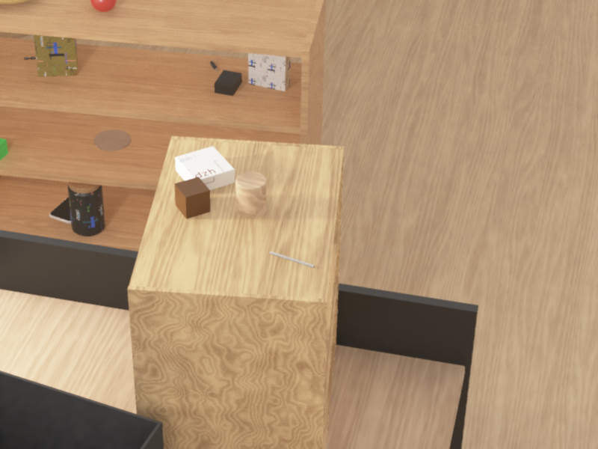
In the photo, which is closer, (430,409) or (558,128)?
(430,409)

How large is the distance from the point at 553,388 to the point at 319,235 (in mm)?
1909

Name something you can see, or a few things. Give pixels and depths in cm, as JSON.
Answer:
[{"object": "cube", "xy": [192, 197], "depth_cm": 222.0}]

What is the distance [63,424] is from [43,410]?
0.129 feet

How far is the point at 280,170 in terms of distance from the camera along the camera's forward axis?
7.700ft

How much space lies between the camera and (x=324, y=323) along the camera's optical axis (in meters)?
2.103

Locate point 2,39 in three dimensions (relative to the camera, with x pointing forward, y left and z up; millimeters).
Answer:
(3737, 773, 482)

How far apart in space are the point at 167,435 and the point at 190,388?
0.115m

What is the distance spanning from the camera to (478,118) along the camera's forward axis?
16.561ft

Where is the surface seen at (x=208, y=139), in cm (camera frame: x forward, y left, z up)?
(241.8, 15.2, 14.3)

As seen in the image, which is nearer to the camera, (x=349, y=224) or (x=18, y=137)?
(x=18, y=137)

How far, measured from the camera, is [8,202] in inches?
152.19

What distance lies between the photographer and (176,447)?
2284mm

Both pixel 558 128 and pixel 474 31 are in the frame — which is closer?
pixel 558 128

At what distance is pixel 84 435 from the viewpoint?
228.2 cm

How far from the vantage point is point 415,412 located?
8.313ft

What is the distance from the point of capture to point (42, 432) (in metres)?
2.322

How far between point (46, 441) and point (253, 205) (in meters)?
0.522
